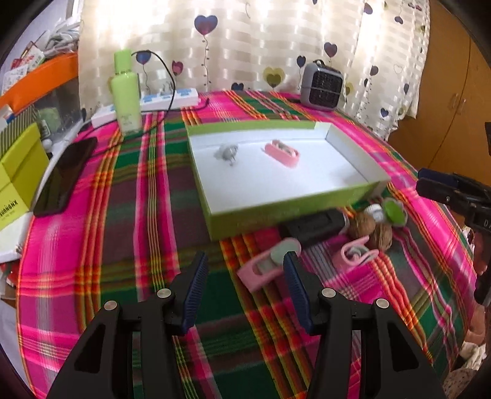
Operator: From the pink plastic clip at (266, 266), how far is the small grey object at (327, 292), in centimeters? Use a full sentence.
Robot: The segment joining the pink plastic clip at (266, 266) and the small grey object at (327, 292) has a length of 6.1 cm.
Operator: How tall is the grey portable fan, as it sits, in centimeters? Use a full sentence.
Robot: In this pose, the height of the grey portable fan is 11.8 cm.
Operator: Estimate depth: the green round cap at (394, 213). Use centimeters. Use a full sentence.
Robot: Relative to the camera, the green round cap at (394, 213) sits at a depth of 16.3 cm.
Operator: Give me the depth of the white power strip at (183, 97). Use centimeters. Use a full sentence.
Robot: The white power strip at (183, 97) sits 33.8 cm from the camera.
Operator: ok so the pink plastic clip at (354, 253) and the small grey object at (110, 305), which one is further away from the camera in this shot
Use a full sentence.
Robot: Ranking the pink plastic clip at (354, 253) and the small grey object at (110, 305) by depth, the farther comes out as the pink plastic clip.
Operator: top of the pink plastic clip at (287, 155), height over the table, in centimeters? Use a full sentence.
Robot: Measured up from the table, the highest point of the pink plastic clip at (287, 155) is at 1.7 cm.
